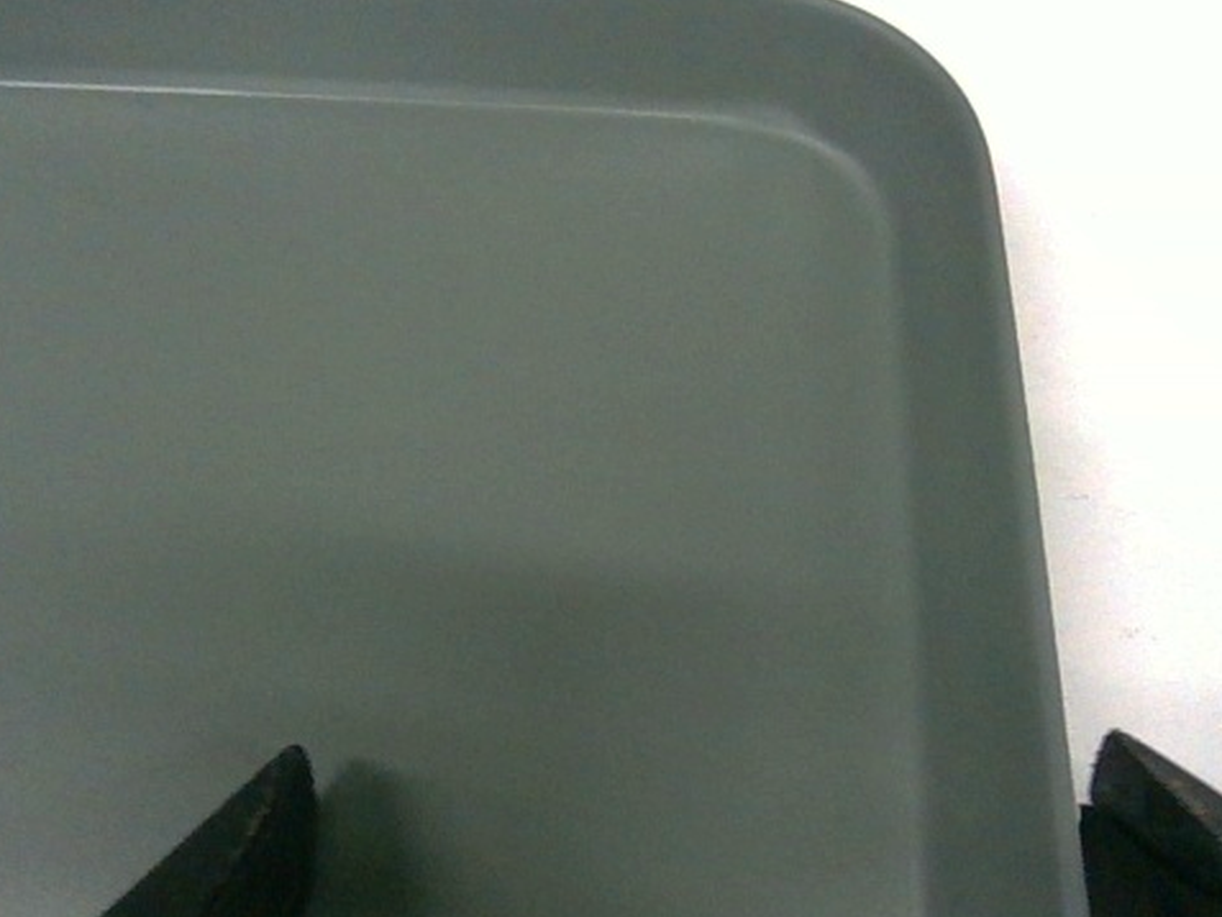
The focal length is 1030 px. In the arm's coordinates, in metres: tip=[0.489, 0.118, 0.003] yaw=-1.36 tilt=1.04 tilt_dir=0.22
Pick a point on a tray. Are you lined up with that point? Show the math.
Tray: at (462, 380)
Going straight down, the gripper lands at: (686, 782)
Gap right in the picture ≈ -0.026 m
Gap up in the picture ≈ 0.050 m
Picture right, in the arm's axes = (cos(yaw), sin(yaw)) = (cos(-1.36), sin(-1.36)) = (0.209, -0.978)
Picture up, in the arm's axes = (-sin(yaw), cos(yaw)) = (0.978, 0.209)
Move = gap right × picture right + gap up × picture up = -0.026 × (0.209, -0.978) + 0.050 × (0.978, 0.209) = (0.043, 0.036) m
Goal = tip + move = (0.489, 0.118) + (0.043, 0.036) = (0.532, 0.154) m
Distance to move = √(0.043² + 0.036²) = 0.056 m
Lined up (within 0.02 m)? 0.056 ≥ 0.02, so no
